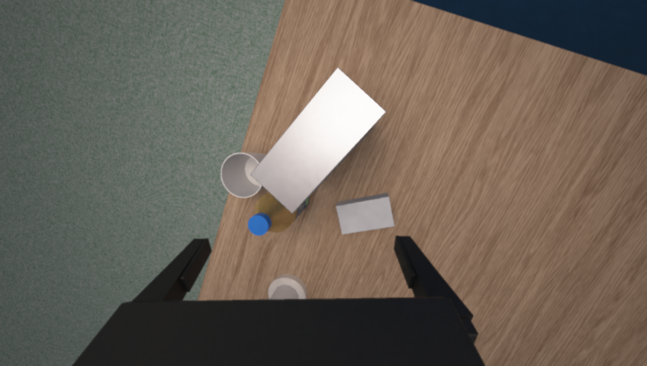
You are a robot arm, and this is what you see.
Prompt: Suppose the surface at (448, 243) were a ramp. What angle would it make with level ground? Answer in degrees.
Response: Roughly 0°

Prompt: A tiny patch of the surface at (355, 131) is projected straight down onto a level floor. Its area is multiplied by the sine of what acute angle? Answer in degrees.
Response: Roughly 90°

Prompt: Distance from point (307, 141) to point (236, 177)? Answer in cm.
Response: Roughly 29 centimeters

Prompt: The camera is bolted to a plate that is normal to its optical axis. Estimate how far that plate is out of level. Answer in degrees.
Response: Roughly 14°

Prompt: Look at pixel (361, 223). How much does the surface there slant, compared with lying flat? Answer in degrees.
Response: Roughly 0°

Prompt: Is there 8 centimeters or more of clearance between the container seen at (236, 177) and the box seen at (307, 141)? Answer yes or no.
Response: No

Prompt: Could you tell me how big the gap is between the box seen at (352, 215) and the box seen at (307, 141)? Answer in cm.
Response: Roughly 5 centimeters

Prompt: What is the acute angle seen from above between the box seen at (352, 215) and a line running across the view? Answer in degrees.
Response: Roughly 13°

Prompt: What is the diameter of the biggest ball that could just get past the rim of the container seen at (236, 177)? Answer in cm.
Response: Roughly 8 centimeters

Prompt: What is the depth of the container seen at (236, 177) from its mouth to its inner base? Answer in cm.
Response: Roughly 8 centimeters

